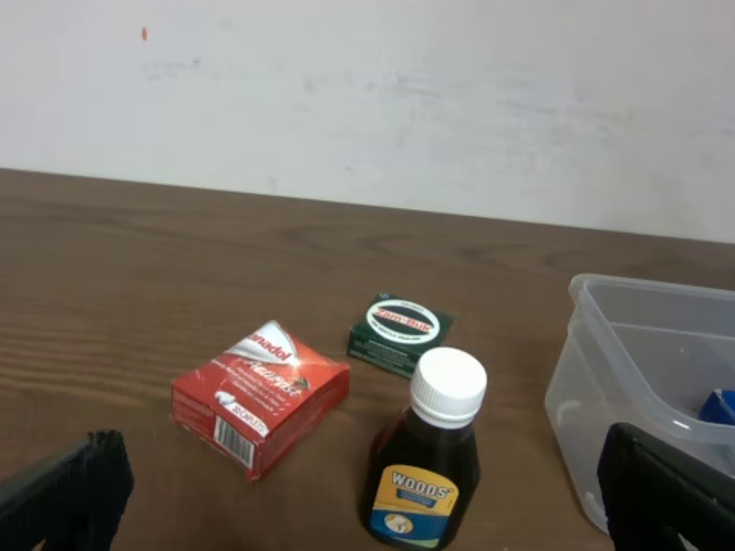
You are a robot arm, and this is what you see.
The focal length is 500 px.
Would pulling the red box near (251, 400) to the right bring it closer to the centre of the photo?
Yes.
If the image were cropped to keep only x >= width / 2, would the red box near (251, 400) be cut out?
Yes.
